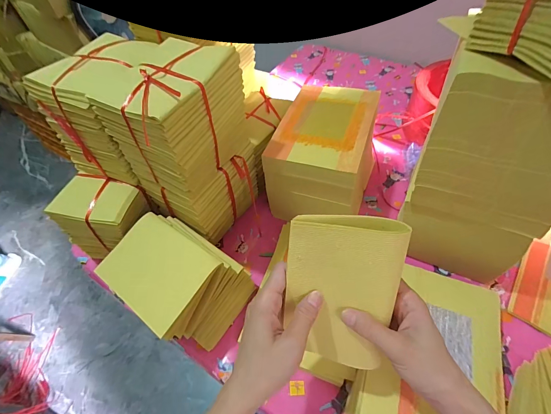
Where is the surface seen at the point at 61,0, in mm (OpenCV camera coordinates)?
(-658, -635, 882)

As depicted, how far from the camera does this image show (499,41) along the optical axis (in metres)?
0.289

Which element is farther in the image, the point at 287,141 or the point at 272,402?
the point at 287,141

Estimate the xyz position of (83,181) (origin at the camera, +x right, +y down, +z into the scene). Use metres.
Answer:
(-0.328, -0.043, 0.489)

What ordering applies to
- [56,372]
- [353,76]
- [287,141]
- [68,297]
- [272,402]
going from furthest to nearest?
1. [68,297]
2. [56,372]
3. [353,76]
4. [287,141]
5. [272,402]

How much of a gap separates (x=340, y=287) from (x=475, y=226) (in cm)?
25.8

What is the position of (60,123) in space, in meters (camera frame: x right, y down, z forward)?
(-0.304, -0.119, 0.407)

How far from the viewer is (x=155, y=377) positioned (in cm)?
109.5

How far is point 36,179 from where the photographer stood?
1671mm

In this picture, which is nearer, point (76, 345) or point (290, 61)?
point (290, 61)

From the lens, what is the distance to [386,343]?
0.262 meters

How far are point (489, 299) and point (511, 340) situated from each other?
0.084 m

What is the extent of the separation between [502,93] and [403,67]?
71.5 centimetres

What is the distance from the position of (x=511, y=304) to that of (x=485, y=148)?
28.7cm

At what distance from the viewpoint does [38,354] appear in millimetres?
1152

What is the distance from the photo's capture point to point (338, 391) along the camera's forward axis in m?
0.403

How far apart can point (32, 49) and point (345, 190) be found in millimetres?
1515

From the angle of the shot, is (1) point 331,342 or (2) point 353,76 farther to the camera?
(2) point 353,76

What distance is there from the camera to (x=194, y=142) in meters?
0.373

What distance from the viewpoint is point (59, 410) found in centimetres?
101.8

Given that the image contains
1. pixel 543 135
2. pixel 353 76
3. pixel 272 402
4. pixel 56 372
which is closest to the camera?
pixel 543 135

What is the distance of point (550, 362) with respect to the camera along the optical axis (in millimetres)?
347

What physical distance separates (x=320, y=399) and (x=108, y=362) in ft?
3.553
